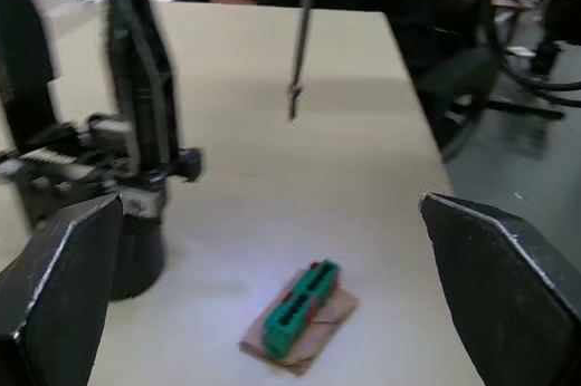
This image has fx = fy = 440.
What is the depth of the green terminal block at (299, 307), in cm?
16.8
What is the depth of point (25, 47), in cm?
16.8
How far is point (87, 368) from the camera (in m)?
0.077
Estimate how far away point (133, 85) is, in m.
0.146
